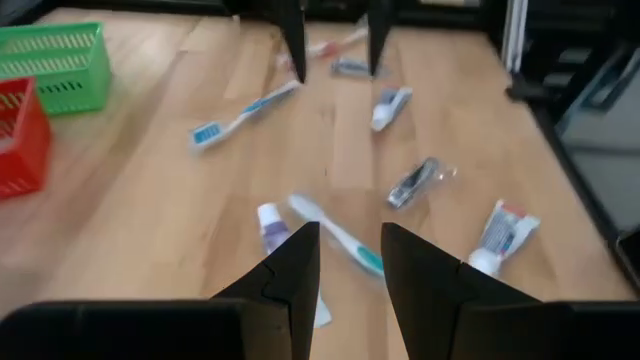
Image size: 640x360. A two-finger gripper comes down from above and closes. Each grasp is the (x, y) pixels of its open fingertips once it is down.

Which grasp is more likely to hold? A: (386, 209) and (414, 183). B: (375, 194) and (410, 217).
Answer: B

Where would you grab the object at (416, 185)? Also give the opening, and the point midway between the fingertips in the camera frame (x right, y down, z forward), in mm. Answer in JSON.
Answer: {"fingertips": [[377, 177], [433, 208]], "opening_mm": 60, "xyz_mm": [78, 9, 306]}

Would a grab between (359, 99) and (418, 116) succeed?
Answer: Yes

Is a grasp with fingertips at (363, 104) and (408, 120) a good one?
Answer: Yes

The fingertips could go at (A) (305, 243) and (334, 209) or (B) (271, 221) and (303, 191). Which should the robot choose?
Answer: A

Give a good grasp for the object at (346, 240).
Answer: [[320, 248], [343, 224]]

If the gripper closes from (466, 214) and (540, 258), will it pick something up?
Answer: Yes

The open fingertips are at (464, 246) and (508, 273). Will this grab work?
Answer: Yes

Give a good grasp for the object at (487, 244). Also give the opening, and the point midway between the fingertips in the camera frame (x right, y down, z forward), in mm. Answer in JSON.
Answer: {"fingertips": [[465, 218], [537, 261]], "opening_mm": 64, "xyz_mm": [151, 48, 274]}

